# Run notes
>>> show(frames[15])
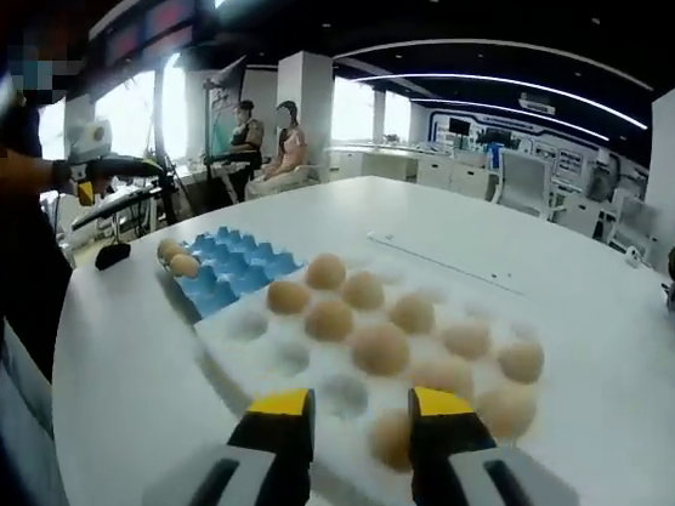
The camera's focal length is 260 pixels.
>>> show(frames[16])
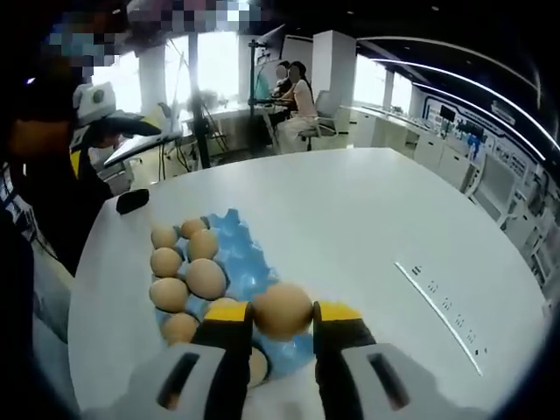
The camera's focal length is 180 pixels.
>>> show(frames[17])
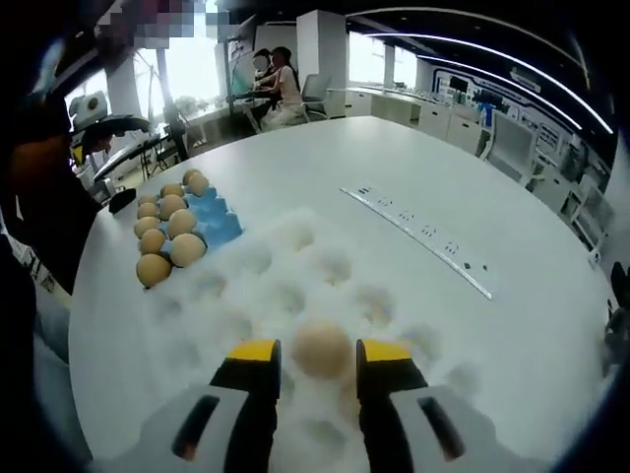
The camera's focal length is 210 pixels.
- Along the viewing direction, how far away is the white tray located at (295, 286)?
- Somewhere near 17.1cm.
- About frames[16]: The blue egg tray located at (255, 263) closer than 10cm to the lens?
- no
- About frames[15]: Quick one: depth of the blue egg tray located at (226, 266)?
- About 31.1cm.
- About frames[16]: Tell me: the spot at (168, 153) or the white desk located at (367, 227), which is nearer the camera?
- Looks like the white desk located at (367, 227).
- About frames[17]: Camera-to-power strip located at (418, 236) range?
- I'd estimate 25.1cm.
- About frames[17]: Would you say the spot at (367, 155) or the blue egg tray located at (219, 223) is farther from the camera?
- The farther one is the spot at (367, 155).
